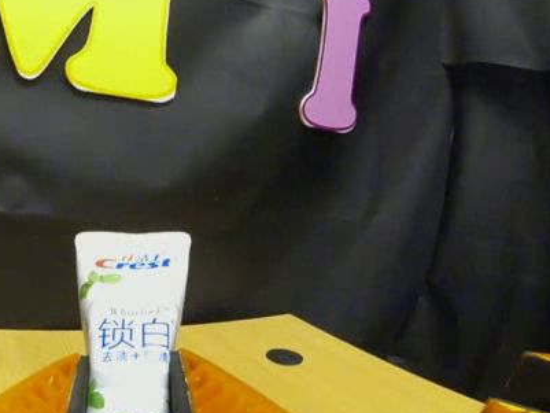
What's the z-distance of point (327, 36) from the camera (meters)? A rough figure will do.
0.66m, roughly.

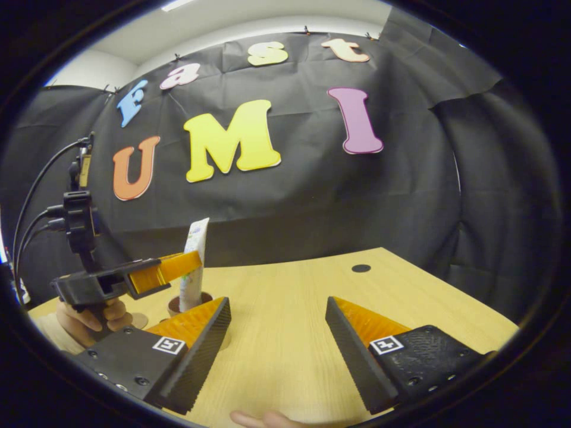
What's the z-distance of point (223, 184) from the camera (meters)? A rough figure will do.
0.62m, roughly.

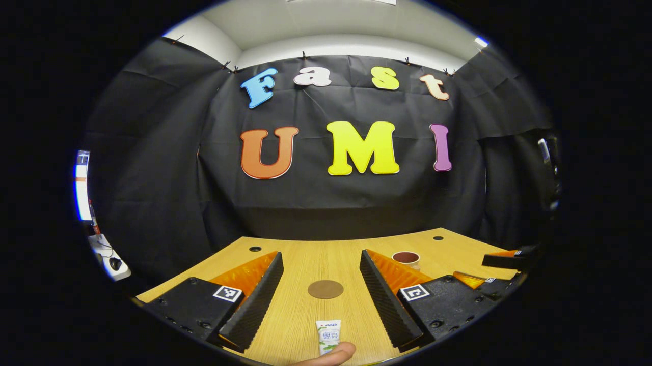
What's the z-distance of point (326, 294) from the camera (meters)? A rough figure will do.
0.31m, roughly.

